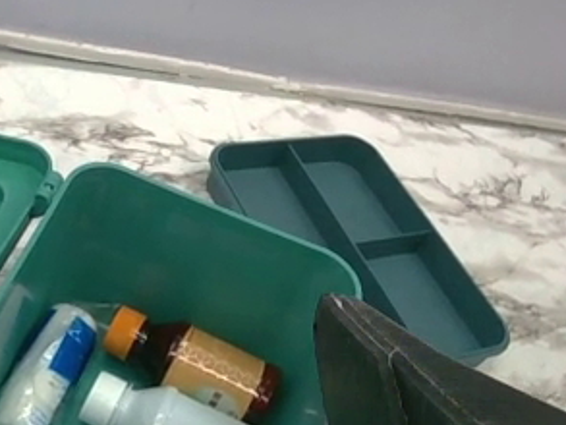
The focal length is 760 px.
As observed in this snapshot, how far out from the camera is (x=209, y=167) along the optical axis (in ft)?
1.961

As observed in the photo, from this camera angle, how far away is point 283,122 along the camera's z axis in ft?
2.216

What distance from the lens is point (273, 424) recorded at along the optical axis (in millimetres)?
420

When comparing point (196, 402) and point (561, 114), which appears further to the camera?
point (561, 114)

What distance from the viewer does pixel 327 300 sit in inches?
5.79

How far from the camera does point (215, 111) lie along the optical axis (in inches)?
25.66

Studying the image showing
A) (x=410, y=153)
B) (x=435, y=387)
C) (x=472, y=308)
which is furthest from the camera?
(x=410, y=153)

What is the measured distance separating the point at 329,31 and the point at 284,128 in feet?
0.358

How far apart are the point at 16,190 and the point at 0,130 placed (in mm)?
194

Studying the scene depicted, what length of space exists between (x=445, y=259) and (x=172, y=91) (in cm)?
26.2

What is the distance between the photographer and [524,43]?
77.5cm

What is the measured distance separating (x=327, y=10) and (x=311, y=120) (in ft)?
0.324

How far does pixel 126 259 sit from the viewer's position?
0.416m

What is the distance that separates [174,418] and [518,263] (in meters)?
0.372

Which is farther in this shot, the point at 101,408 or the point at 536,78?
the point at 536,78

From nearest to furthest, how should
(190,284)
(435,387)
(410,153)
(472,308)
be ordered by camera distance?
(435,387), (190,284), (472,308), (410,153)

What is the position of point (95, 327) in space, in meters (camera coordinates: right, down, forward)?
(-0.107, 0.066, 0.422)

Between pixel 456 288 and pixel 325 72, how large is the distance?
265 mm

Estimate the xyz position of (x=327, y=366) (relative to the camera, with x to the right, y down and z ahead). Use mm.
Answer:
(8, 29, 145)

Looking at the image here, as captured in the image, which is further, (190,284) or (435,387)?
(190,284)

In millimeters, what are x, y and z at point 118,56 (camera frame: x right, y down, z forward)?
(-145, -138, 659)

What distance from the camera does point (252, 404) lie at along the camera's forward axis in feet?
1.366

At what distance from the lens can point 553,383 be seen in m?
0.573
